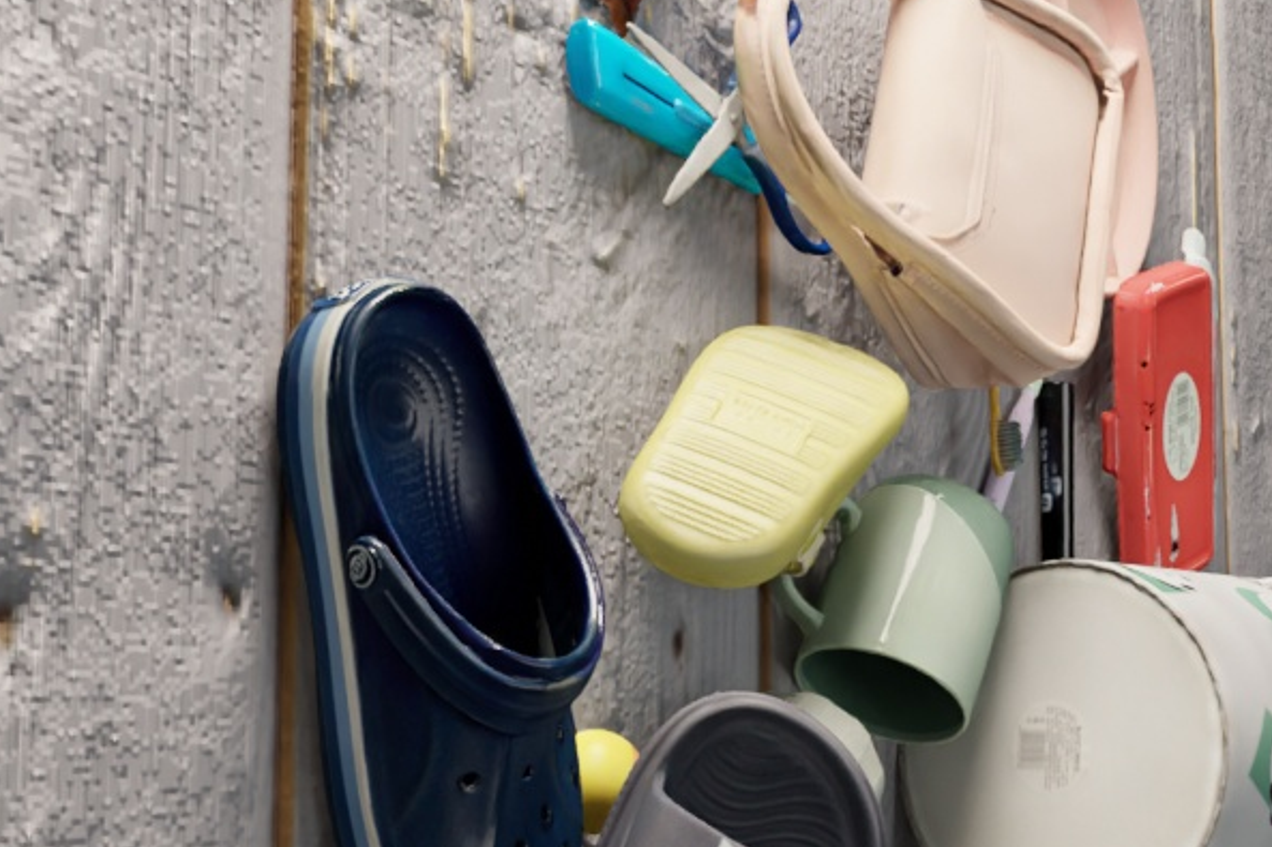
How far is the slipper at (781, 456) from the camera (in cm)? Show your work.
Opposite edges: (835, 342), (677, 580)
Real size across the view ≈ 12.2 cm
Size in the image = √((835 − 677)² + (580 − 342)²) = 286 px
Focal length ≈ 1970 px
Distance from the camera = focal length × real size ÷ size in the image = 1970 × 12.2 ÷ 286 = 84.0 cm
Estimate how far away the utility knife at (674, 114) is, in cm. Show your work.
Opposite edges: (563, 47), (763, 169)
Real size across the view ≈ 10.4 cm
Size in the image = √((763 − 563)² + (169 − 47)²) = 234 px
Distance from the camera = focal length × real size ÷ size in the image = 1970 × 10.4 ÷ 234 = 87.6 cm
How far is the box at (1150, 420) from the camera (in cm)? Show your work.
Opposite edges: (1184, 231), (1184, 569)
Real size across the view ≈ 21.0 cm
Size in the image = 569 − 231 = 338 px
Distance from the camera = focal length × real size ÷ size in the image = 1970 × 21.0 ÷ 338 = 122.4 cm
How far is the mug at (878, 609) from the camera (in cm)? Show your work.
Opposite edges: (902, 476), (902, 743)
Real size across the view ≈ 12.5 cm
Size in the image = 743 − 476 = 267 px
Distance from the camera = focal length × real size ÷ size in the image = 1970 × 12.5 ÷ 267 = 92.2 cm
